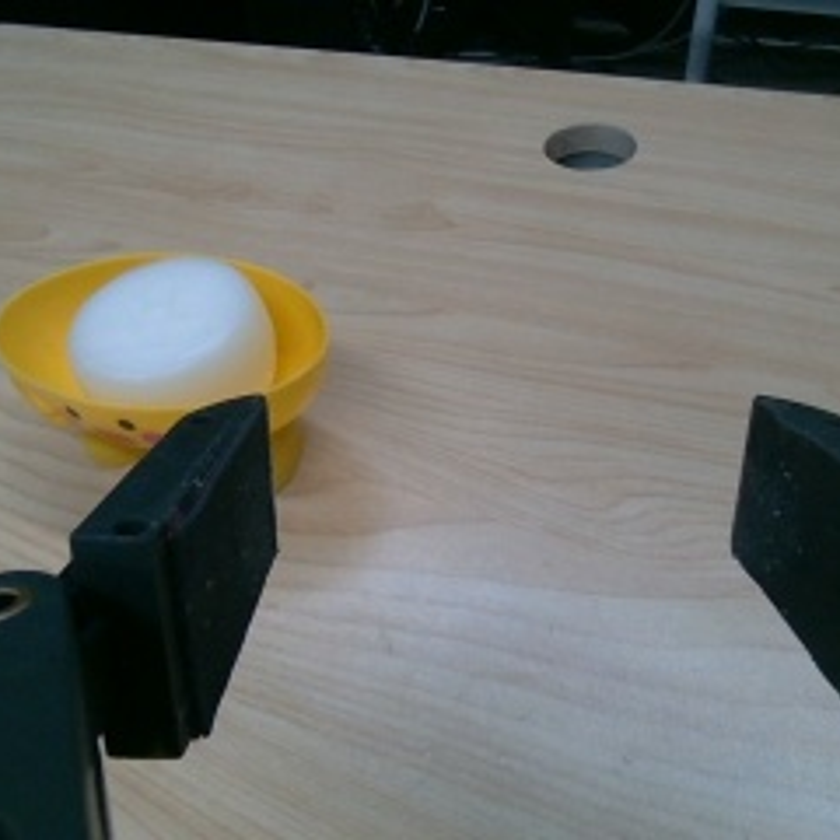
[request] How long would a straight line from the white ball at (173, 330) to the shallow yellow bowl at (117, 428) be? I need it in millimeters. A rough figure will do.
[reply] roughly 36mm
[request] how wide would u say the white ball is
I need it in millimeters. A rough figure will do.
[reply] roughly 64mm
